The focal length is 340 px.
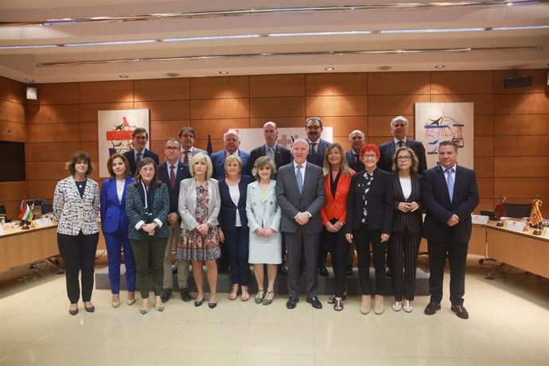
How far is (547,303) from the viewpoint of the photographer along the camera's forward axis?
13.1ft

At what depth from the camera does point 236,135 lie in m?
4.44

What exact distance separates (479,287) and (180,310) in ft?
12.6

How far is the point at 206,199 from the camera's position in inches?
148

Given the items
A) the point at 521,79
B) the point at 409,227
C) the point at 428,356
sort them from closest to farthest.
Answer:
the point at 428,356
the point at 409,227
the point at 521,79

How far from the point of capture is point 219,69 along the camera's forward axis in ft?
23.5

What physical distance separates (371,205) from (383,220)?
209mm

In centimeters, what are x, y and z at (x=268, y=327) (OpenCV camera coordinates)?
(-6, 140, 331)

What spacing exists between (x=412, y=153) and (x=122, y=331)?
3398 mm

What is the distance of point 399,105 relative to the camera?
7.44m

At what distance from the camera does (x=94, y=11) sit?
5.43m

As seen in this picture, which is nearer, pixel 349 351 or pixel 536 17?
pixel 349 351

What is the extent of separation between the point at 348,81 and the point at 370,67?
1.82 ft

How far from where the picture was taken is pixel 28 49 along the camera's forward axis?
19.9 ft

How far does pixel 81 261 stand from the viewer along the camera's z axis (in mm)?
3711

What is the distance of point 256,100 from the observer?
301 inches

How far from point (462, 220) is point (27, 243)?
5373mm

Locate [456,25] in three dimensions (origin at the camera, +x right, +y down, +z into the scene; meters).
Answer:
(2.81, -2.44, 5.27)

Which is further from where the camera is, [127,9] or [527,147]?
[527,147]

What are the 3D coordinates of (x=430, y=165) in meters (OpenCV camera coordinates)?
(3.47, -0.40, 7.56)

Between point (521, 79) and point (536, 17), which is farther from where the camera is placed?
point (521, 79)

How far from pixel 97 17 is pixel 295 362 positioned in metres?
5.40

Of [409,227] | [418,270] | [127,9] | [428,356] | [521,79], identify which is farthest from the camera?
[521,79]
